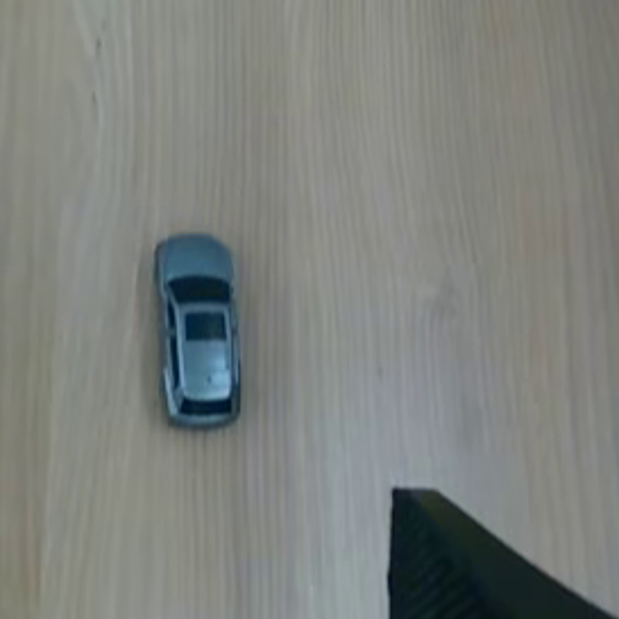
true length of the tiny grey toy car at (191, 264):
2.6 inches
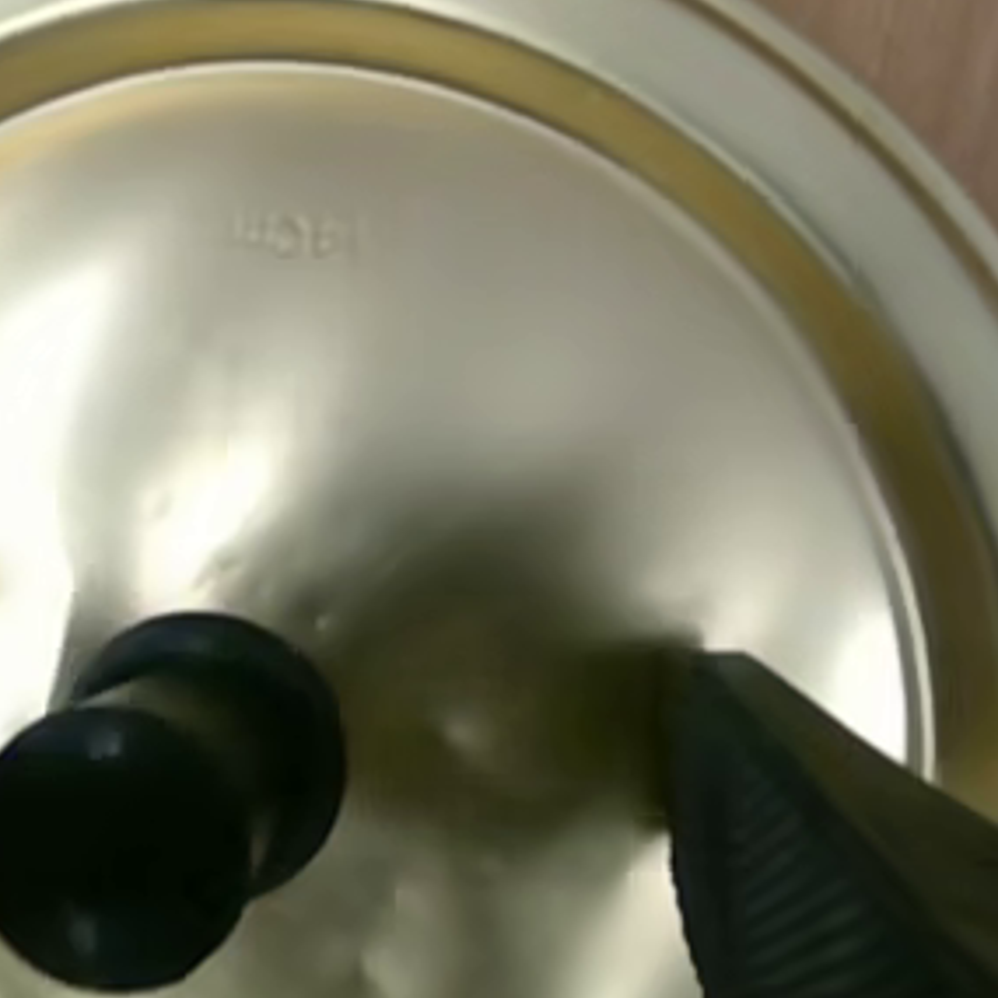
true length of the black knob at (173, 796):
1.4 inches
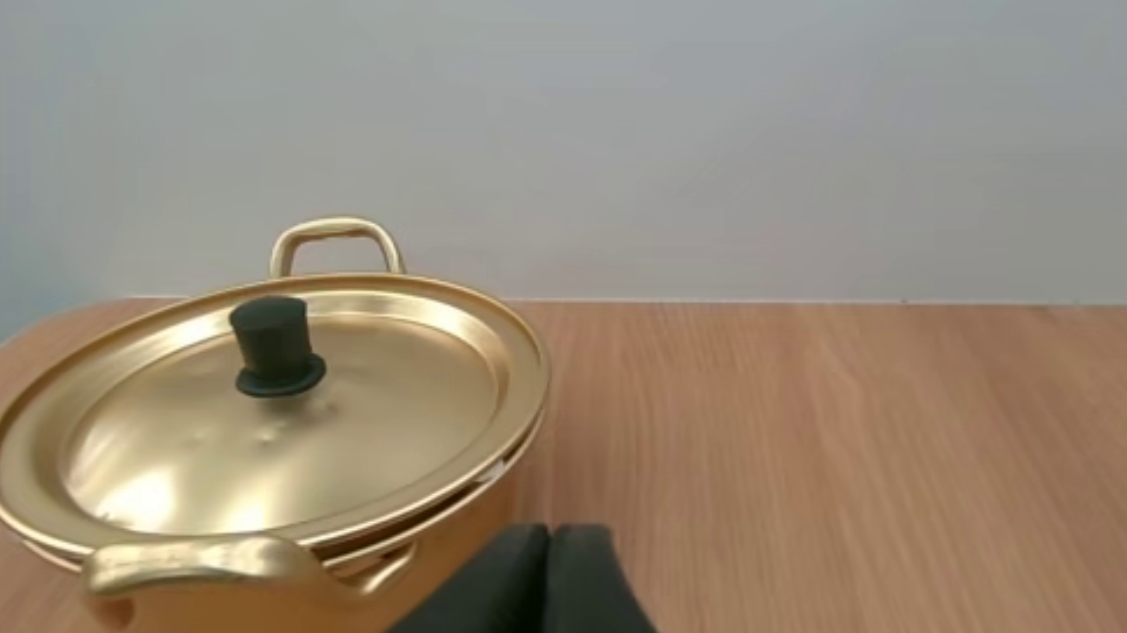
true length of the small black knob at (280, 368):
1.2 inches
